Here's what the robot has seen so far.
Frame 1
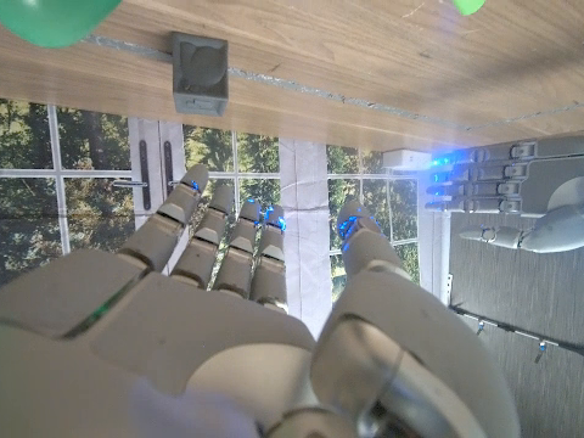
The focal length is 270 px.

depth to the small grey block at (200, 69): 263 mm
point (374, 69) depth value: 345 mm
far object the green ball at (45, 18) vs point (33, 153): point (33, 153)
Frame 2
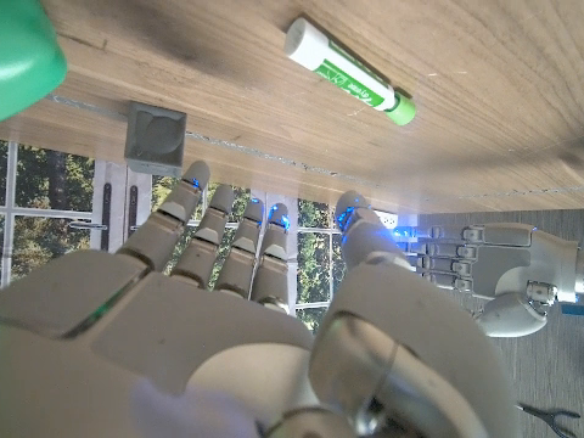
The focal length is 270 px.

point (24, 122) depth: 318 mm
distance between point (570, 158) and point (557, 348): 1772 mm
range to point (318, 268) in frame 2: 790 mm
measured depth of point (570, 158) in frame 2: 345 mm
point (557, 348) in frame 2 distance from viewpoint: 1557 mm
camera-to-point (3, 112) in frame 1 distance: 403 mm
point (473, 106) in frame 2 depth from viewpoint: 239 mm
